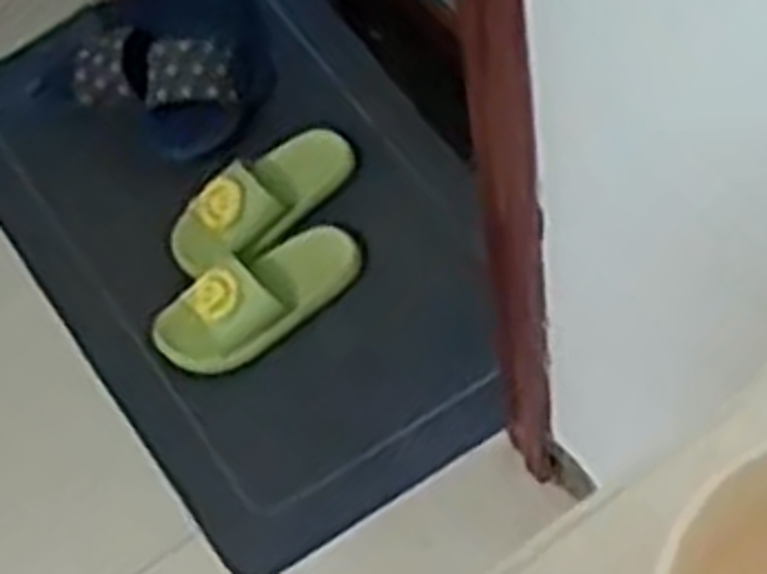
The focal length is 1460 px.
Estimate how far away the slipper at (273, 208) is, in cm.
164.7
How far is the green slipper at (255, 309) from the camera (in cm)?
159.3
